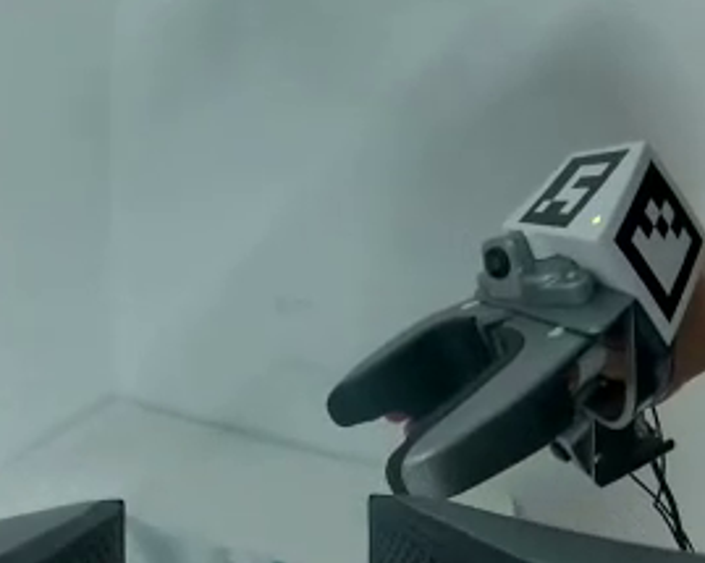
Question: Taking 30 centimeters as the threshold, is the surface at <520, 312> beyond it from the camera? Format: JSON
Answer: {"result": false}

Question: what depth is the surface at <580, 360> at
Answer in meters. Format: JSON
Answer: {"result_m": 0.15}

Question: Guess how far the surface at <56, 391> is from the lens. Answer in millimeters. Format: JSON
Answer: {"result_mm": 441}

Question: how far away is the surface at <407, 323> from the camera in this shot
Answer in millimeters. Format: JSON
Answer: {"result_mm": 485}

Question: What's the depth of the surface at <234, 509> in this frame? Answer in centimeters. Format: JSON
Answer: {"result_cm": 38}

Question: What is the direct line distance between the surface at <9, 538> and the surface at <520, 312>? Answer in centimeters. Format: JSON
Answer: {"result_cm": 21}

